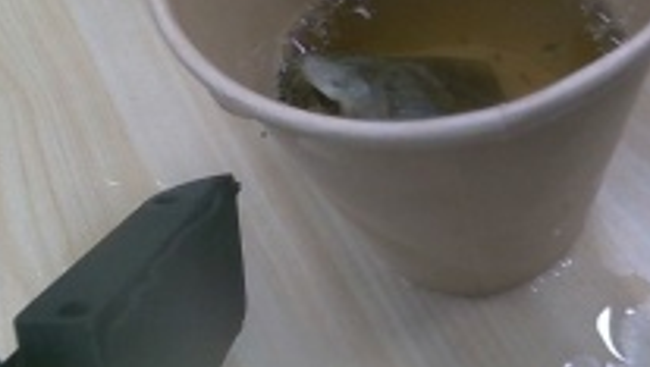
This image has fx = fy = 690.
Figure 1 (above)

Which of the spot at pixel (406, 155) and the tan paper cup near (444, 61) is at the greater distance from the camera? tan paper cup near (444, 61)
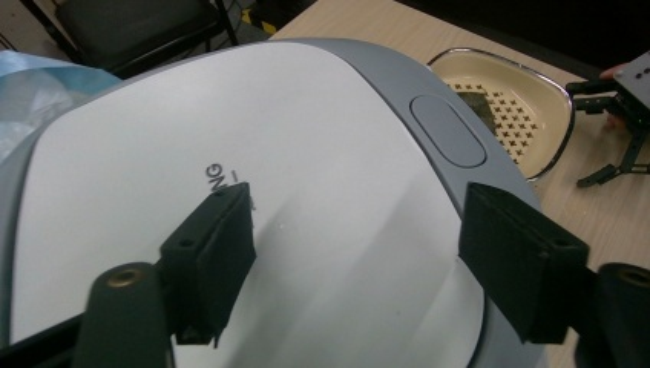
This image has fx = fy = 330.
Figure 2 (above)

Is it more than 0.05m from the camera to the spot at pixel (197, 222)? yes
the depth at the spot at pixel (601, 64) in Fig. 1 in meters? 0.066
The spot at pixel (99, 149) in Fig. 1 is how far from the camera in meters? 0.188
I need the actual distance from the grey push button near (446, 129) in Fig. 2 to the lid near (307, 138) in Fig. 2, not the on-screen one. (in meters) 0.060
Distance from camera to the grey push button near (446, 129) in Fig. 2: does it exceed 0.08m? yes
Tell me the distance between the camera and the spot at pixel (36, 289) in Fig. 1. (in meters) 0.172
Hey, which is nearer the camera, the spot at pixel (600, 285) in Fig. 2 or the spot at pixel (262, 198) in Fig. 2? spot at pixel (600, 285) in Fig. 2
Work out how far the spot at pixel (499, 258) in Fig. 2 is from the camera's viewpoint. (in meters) 0.078
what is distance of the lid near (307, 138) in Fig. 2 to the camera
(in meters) 0.140
